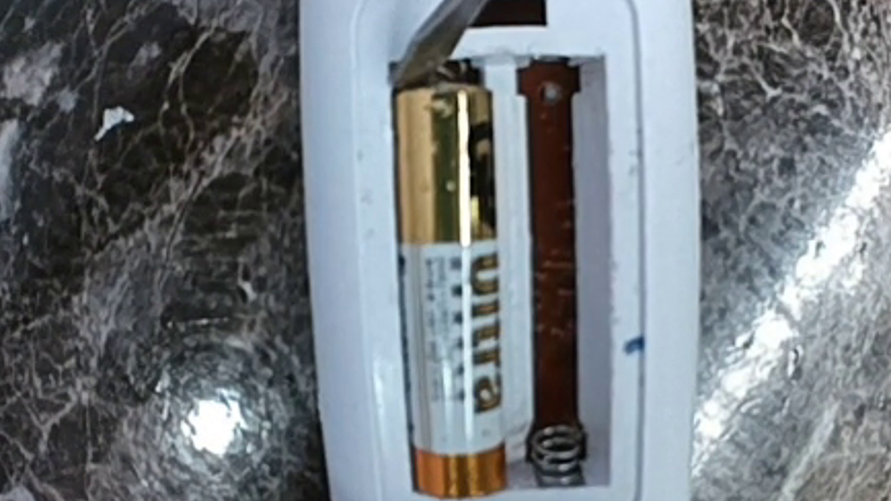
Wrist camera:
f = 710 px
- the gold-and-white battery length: 4 cm
